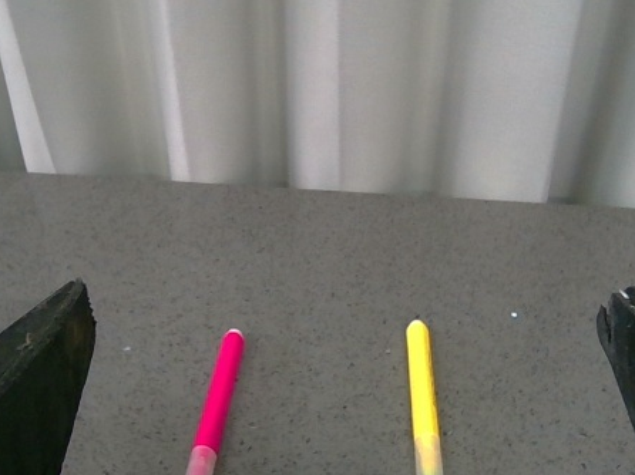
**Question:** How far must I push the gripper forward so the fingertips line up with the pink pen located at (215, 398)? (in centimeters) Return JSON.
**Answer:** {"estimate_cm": 22.1}

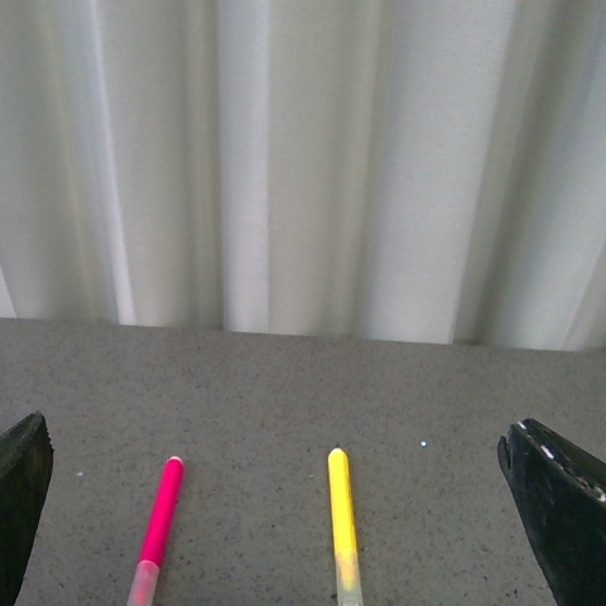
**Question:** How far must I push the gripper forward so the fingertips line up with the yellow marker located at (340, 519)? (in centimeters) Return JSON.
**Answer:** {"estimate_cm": 22.2}

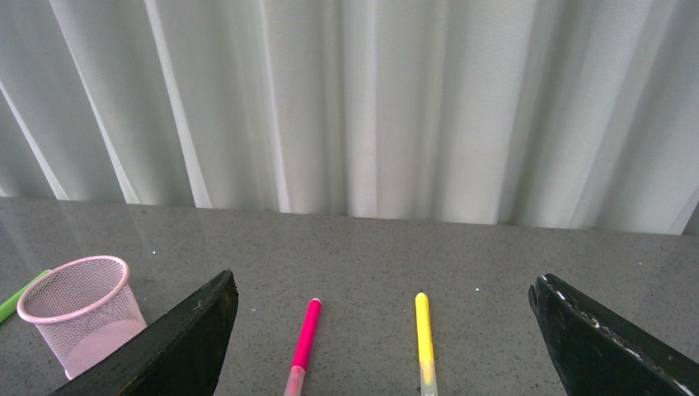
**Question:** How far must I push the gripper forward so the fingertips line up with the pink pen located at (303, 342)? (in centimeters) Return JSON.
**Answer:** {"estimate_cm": 21.5}

